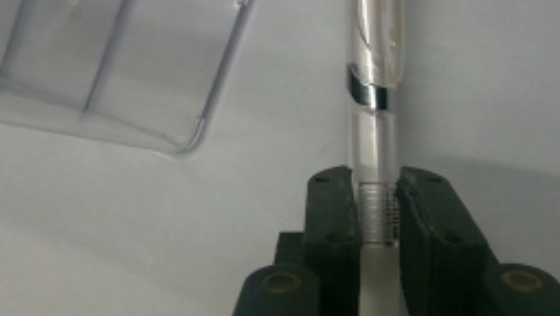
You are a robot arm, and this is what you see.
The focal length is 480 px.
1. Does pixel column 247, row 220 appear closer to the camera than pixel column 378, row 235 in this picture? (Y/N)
N.
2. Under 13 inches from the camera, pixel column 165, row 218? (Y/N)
Y.
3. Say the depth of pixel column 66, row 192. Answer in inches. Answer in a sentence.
The distance between the camera and pixel column 66, row 192 comes out to 6.4 inches.
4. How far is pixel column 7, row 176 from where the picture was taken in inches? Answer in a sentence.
Looking through the camera, pixel column 7, row 176 is about 6.9 inches away.
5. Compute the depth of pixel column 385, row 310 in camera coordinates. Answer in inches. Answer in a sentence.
From where the picture was taken, pixel column 385, row 310 is about 3.5 inches away.
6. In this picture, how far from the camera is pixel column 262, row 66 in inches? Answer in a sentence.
Pixel column 262, row 66 lies at roughly 5.3 inches from the camera.
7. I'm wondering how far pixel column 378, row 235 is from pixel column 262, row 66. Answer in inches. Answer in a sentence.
The segment joining pixel column 262, row 66 and pixel column 378, row 235 has a length of 2.6 inches.
